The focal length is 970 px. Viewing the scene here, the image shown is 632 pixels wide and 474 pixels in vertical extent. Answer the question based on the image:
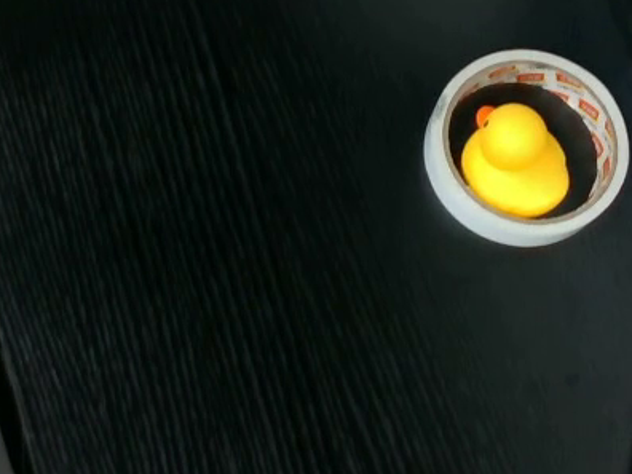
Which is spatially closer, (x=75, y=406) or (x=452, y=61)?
(x=75, y=406)

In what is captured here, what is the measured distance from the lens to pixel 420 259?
1.491ft

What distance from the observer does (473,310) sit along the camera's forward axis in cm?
45.0

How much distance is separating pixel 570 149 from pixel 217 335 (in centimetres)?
19.6

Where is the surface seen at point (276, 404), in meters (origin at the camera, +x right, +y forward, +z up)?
(-0.017, 0.428, -0.074)

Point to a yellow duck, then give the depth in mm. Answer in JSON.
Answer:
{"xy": [513, 163], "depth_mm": 436}

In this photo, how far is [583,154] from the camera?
478mm

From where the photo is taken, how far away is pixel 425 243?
45.7cm

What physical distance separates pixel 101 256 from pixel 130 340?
4.1 centimetres

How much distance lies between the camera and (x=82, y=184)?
1.469ft

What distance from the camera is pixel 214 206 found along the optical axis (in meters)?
0.451

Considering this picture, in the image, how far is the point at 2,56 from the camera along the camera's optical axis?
0.462m

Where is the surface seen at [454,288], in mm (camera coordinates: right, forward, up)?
(65, 452, -24)

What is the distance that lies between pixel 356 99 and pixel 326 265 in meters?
0.086

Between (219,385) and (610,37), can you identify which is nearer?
(219,385)

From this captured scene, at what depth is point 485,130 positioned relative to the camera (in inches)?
17.26
